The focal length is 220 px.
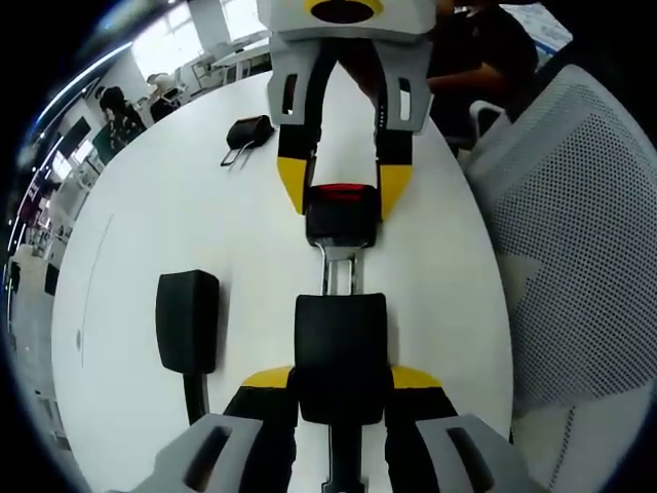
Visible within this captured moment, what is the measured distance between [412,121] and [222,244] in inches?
6.77

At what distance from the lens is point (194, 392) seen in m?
0.114

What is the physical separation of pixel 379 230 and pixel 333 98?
0.794 ft

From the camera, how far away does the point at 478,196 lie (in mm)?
174

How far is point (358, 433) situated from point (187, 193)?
0.927 feet

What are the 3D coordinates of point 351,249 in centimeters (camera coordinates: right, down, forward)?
(0.9, -0.9, 14.7)

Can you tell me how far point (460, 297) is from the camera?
0.135m

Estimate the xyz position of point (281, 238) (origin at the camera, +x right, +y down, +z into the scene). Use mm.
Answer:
(-44, -19, 164)

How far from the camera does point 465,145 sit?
562 mm

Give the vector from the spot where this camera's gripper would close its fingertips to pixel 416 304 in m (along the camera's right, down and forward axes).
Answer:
(0.048, -0.031, 0.021)

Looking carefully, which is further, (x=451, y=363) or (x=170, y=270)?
(x=170, y=270)

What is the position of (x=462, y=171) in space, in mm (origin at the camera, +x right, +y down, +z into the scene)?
(132, -98, 190)

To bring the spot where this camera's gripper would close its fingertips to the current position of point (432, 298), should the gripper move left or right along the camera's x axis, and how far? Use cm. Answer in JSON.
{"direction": "right", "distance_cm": 6.0}

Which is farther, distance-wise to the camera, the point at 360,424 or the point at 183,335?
the point at 183,335

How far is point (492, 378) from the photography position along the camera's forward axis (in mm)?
109

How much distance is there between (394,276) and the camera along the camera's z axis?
0.145 m

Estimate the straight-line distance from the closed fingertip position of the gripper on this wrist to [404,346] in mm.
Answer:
41

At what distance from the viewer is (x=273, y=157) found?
0.206 m

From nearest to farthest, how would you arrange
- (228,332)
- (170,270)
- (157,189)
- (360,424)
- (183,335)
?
(360,424) → (183,335) → (228,332) → (170,270) → (157,189)

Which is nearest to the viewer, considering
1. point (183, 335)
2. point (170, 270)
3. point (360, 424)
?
point (360, 424)

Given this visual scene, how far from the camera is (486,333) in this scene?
122mm

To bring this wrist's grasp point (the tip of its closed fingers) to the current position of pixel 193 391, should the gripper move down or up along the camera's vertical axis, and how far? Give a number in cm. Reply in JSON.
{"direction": "down", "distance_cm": 3.7}

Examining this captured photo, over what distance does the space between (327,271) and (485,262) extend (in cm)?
12.2

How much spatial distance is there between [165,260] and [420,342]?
9.40 inches

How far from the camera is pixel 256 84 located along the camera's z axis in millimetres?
337

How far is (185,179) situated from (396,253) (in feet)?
0.887
